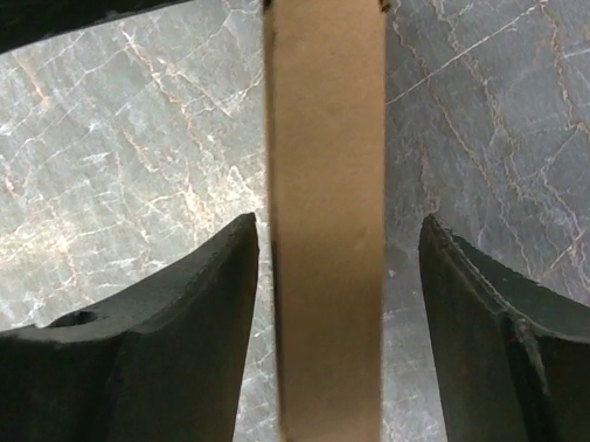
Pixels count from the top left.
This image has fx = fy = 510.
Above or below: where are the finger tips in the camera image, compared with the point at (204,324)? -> above
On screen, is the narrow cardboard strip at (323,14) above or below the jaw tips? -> above
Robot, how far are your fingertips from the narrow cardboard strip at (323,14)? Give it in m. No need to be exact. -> 0.07
